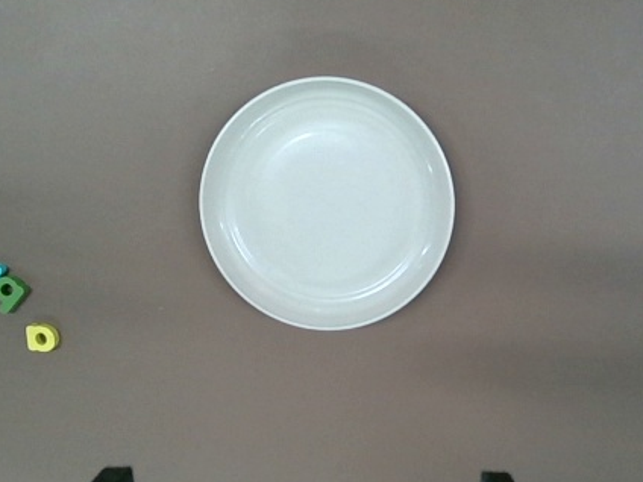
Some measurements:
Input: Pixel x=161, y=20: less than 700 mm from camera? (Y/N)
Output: Y.
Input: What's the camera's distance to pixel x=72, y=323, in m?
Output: 0.529 m.
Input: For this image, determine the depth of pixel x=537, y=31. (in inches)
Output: 17.3 in.
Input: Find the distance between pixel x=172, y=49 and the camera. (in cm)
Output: 46.9 cm.
